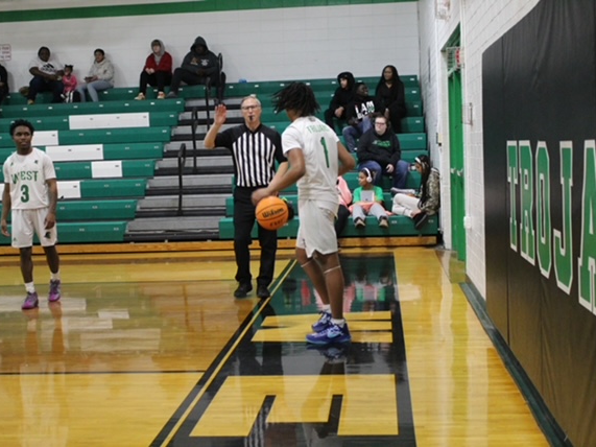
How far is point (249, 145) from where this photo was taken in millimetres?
7937

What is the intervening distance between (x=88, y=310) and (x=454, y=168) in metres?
4.40

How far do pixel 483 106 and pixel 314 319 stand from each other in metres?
2.10

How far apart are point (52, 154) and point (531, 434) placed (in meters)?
11.7

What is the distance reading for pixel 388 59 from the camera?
53.5ft

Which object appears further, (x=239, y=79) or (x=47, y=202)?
(x=239, y=79)

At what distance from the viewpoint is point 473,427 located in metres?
4.34

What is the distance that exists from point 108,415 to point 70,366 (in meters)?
1.27

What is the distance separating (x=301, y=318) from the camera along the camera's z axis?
284 inches

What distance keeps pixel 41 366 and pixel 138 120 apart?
9.83 meters

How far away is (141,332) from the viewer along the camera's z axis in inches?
274

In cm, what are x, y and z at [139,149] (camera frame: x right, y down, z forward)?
(-257, -119, 1453)

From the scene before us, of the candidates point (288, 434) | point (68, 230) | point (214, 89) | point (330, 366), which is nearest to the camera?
point (288, 434)

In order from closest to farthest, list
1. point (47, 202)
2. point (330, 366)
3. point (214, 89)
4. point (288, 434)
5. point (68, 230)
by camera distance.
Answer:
point (288, 434) < point (330, 366) < point (47, 202) < point (68, 230) < point (214, 89)

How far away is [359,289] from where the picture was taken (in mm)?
8483

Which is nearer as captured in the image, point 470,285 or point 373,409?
point 373,409

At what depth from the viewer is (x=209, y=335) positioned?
22.0 feet

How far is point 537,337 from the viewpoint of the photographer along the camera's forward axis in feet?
15.2

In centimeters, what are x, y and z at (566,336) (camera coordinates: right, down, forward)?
(115, 49, 387)

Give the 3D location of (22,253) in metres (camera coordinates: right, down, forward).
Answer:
(-2.53, 0.27, 8.24)

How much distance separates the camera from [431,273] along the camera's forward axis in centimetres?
946

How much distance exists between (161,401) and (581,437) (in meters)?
2.34

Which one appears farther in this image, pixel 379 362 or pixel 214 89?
pixel 214 89
